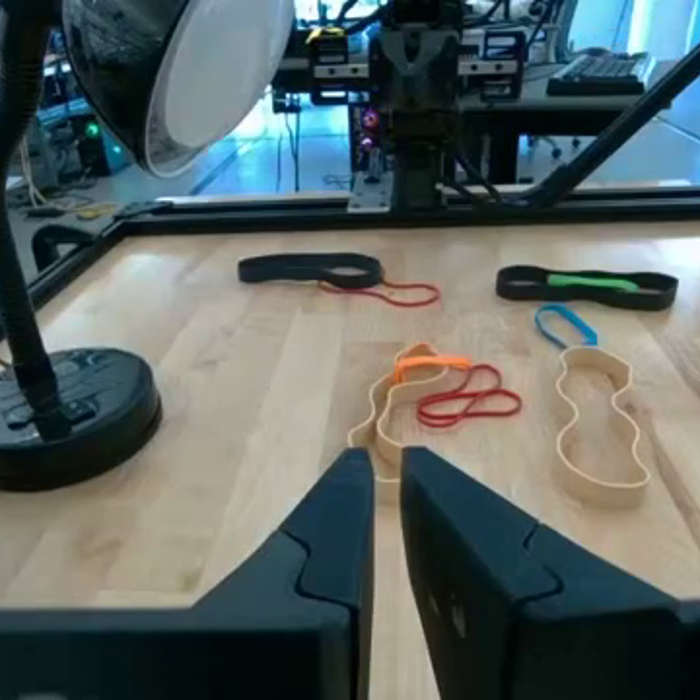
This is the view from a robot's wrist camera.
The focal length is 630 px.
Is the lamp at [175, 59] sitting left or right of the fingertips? Left, that's it.
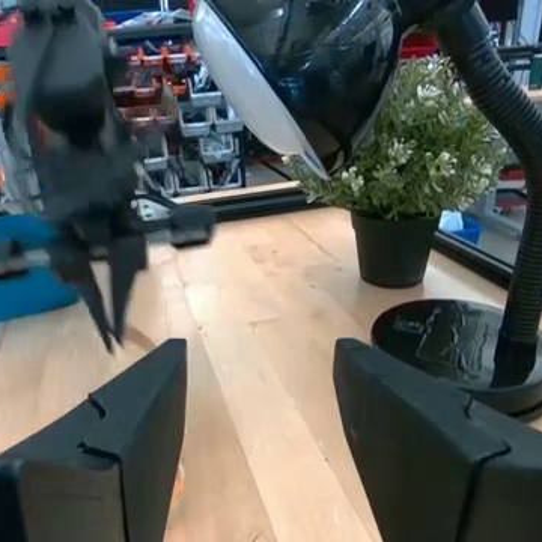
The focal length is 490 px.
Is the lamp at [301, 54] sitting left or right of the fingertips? Right, that's it.
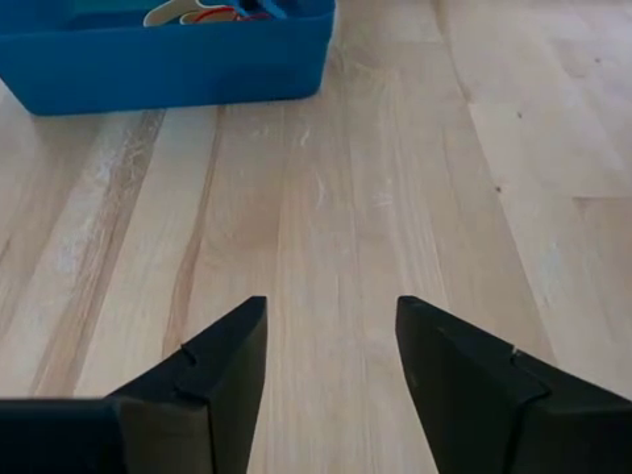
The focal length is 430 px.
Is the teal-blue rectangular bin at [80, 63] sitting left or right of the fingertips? Left, that's it.
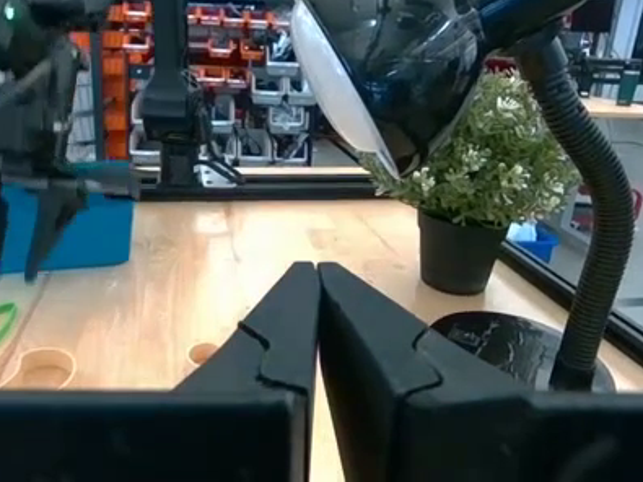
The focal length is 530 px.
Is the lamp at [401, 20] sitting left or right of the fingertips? Right, that's it.
